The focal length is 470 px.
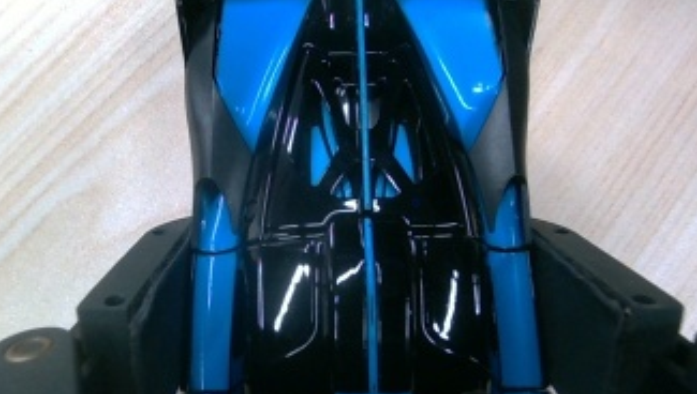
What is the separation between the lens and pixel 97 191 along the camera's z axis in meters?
0.108

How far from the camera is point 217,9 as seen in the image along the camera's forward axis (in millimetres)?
82

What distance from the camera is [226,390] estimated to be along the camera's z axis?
7.4 cm

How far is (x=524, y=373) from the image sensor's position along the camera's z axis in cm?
7.7

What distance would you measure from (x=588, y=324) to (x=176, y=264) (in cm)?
6.4

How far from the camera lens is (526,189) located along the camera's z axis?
3.25 inches

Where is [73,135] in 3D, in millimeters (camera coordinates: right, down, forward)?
(-68, -15, 110)

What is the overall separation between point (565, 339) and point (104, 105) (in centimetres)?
11.2

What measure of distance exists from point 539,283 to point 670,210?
0.060 metres

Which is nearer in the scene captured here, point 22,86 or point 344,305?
point 344,305

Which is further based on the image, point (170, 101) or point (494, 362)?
point (170, 101)

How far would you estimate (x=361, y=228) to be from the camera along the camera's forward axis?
0.078 m

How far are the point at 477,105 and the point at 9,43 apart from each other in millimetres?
117

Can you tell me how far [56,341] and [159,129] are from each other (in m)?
0.066

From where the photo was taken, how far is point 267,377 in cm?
7.5

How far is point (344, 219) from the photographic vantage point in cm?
7.8

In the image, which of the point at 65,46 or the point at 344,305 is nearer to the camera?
the point at 344,305

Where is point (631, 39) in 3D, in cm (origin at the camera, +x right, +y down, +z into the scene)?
(7.4, -4.1, 13.0)

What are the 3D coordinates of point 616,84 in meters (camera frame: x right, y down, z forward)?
(0.069, -0.029, 0.127)

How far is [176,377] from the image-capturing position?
0.245 ft

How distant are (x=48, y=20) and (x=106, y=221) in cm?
5.7
